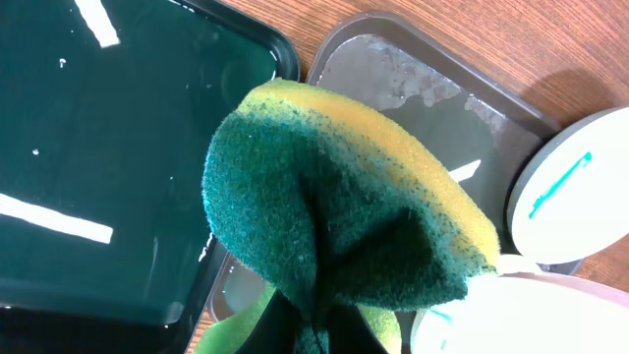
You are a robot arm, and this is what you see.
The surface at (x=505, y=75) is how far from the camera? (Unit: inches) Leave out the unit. 11.0
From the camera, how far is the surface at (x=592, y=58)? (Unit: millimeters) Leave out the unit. 297
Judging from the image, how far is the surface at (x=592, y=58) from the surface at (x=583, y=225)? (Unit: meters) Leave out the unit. 0.185
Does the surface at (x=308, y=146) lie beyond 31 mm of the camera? Yep.
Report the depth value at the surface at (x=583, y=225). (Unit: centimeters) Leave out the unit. 36.2
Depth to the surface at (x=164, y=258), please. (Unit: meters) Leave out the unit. 0.259
